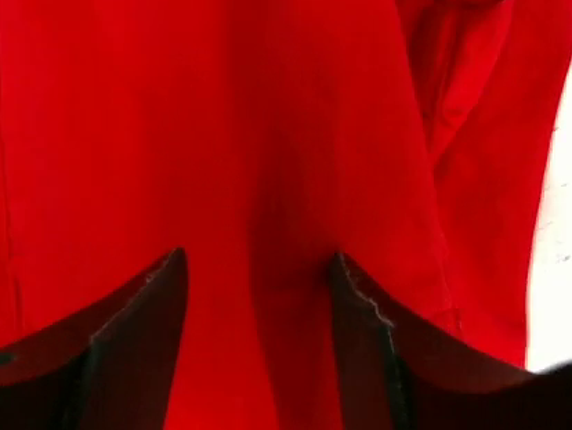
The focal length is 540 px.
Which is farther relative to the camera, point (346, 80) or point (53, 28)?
point (53, 28)

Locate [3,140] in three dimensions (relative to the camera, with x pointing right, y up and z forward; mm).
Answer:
(-112, 30, 211)

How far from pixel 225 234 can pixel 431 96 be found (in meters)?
0.09

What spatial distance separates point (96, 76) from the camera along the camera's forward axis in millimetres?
200

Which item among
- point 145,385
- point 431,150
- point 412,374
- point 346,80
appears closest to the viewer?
point 412,374

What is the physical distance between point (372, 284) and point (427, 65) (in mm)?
84

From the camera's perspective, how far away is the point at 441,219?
183mm

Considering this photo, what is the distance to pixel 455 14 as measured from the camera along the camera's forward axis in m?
0.17

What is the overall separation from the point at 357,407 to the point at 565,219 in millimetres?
121

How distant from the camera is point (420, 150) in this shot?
0.16 m

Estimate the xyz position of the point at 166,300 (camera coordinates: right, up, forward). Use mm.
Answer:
(-27, -19, 120)

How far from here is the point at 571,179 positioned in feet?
0.58

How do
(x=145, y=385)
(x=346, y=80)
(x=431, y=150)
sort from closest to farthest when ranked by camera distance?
(x=145, y=385) → (x=346, y=80) → (x=431, y=150)

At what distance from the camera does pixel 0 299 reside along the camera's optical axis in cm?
23.8

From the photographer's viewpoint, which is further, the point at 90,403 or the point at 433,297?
the point at 433,297

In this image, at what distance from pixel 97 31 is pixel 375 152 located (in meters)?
0.12

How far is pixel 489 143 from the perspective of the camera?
180mm

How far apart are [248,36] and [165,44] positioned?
0.107ft

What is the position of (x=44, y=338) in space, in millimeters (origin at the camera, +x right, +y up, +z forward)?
(-39, -20, 86)

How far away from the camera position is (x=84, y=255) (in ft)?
0.74

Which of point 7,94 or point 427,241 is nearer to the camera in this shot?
point 427,241

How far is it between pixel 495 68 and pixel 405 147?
1.79 inches

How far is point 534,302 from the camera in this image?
0.19 m
